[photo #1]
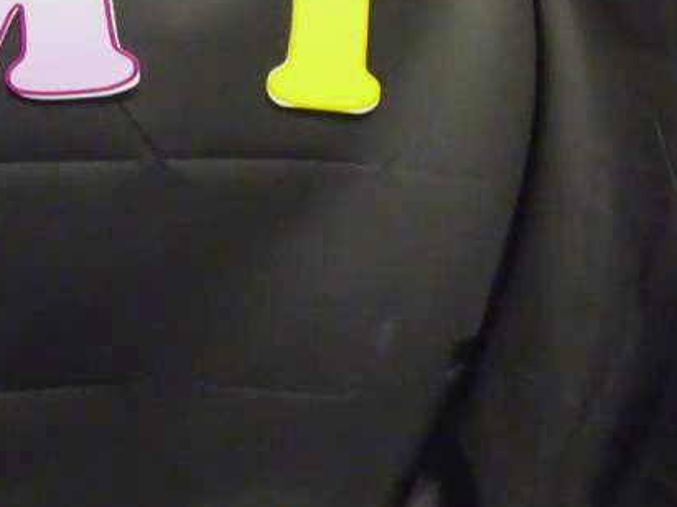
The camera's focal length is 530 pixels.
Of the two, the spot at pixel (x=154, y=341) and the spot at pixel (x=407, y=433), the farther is the spot at pixel (x=407, y=433).
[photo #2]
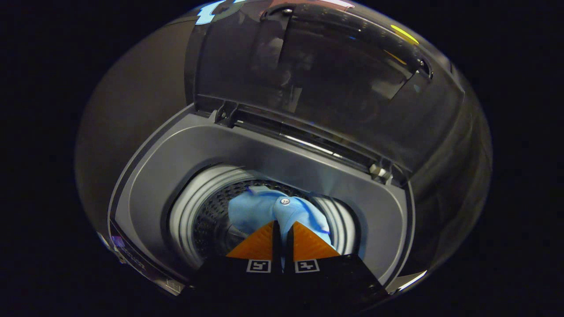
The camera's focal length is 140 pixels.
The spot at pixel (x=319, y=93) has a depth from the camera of sixteen centimetres.
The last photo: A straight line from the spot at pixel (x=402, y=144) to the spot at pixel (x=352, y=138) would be nine centimetres long.
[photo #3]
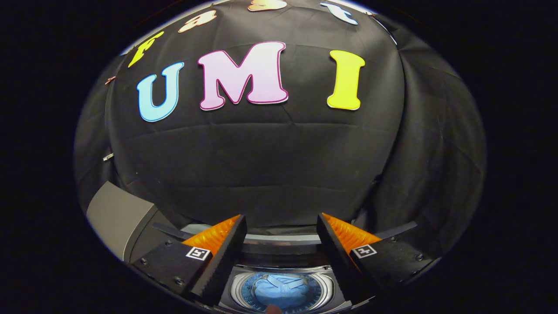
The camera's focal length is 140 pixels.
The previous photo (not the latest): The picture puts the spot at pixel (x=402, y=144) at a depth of seventeen centimetres.
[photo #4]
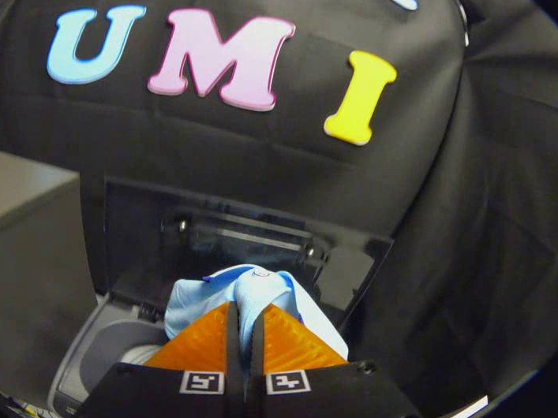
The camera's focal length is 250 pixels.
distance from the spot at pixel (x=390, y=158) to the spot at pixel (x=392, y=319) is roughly sixty-four centimetres
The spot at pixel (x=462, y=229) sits sixty-one centimetres from the camera.
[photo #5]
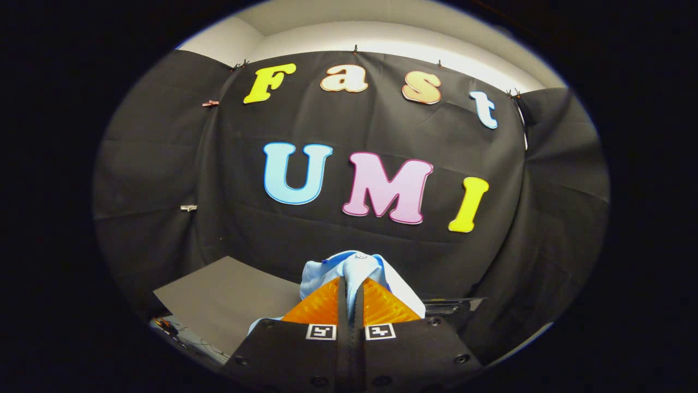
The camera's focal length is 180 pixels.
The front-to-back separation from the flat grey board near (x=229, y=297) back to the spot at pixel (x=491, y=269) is thirty-nine centimetres.
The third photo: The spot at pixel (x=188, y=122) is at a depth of forty-eight centimetres.
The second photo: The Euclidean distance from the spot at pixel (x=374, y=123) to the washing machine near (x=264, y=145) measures sixteen centimetres.
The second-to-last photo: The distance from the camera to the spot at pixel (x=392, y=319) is seventy-six centimetres.
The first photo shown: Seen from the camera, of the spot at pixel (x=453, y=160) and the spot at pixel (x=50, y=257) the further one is the spot at pixel (x=453, y=160).
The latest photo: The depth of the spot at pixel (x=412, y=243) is seventy-three centimetres.
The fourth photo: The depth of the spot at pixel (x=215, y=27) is forty-nine centimetres.
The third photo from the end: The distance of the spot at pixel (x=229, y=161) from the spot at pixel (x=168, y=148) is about thirty-six centimetres.
